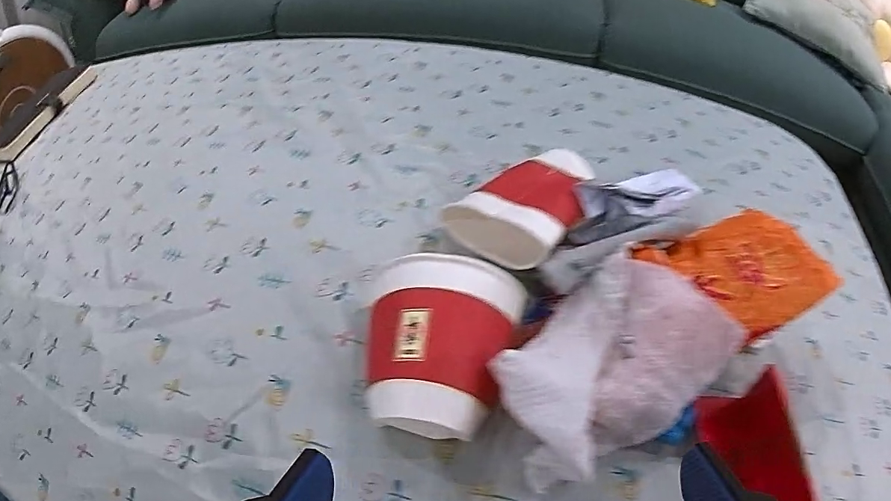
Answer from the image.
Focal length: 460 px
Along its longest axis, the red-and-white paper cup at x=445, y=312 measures 92 millimeters.
